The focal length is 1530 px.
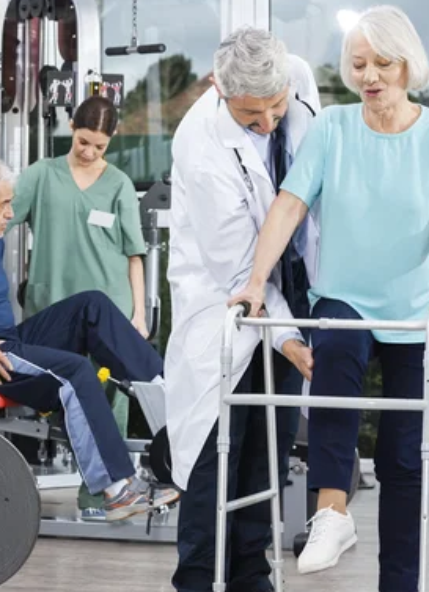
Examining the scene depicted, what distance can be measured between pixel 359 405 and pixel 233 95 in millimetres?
745

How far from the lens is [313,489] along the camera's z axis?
3.30 m

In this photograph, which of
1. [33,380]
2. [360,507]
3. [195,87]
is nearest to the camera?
[33,380]

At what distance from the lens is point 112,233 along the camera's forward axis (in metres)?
5.58

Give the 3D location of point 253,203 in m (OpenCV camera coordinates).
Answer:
(0.09, -0.21, 3.45)

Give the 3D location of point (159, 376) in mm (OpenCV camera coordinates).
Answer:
(-179, 261, 4995)

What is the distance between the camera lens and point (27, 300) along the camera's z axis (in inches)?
222

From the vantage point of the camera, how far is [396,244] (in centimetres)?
333

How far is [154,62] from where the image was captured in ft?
22.8

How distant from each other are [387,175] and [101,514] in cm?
219

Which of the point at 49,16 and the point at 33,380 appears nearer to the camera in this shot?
the point at 33,380

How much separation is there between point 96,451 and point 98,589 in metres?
0.61

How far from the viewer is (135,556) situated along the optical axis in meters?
4.71

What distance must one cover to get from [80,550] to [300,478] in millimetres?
728

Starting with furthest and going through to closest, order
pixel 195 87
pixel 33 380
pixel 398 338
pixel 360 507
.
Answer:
pixel 195 87 → pixel 360 507 → pixel 33 380 → pixel 398 338

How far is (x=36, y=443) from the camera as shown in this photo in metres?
5.61

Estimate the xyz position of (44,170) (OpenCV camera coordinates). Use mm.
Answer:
(-614, -455, 5536)

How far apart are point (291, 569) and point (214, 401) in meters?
1.20

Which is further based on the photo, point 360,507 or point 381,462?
point 360,507

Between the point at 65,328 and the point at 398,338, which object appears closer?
the point at 398,338

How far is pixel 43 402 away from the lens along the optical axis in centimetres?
468

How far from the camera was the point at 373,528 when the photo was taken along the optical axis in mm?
5235

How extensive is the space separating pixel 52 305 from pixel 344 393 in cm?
191
